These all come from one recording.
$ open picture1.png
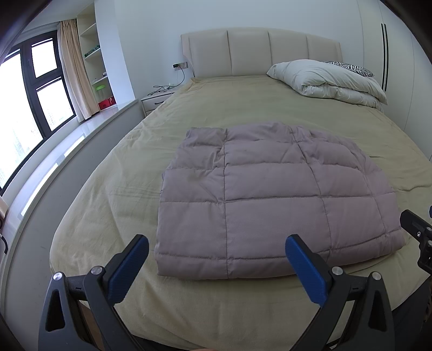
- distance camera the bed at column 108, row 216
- 318 millimeters.
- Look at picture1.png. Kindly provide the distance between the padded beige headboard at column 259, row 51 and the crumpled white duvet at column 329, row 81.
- 914 millimeters.
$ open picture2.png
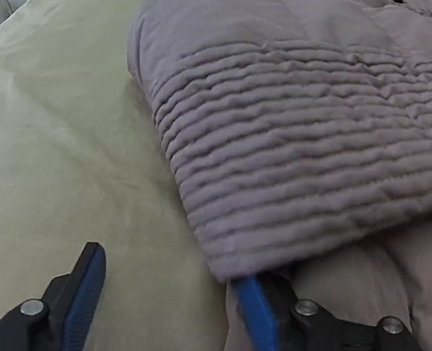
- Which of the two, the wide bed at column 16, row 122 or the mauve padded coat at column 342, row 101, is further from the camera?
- The wide bed.
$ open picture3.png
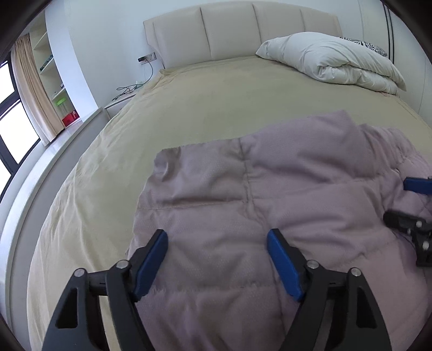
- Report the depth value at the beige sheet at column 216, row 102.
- 413 millimeters.
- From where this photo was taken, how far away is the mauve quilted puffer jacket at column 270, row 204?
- 137 millimeters.
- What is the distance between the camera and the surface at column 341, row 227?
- 107 millimeters.
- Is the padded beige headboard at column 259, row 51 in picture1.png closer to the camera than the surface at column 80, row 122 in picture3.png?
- No.
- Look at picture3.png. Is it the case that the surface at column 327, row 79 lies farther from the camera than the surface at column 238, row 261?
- Yes.
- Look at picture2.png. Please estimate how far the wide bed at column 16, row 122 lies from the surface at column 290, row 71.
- 205 millimeters.
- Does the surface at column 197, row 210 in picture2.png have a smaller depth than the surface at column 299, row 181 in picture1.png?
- Yes.
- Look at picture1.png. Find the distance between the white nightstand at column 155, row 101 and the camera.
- 1561 millimeters.
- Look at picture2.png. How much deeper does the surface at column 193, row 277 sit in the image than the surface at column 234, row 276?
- 25 millimeters.
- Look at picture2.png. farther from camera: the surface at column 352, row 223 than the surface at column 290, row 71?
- No.
